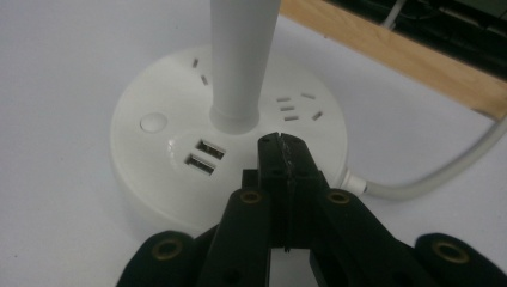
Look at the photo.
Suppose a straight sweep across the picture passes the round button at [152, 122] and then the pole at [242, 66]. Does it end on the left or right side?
right

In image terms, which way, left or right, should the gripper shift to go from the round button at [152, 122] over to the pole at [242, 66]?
right

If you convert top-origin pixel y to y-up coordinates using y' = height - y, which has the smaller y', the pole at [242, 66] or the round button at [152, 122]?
the round button

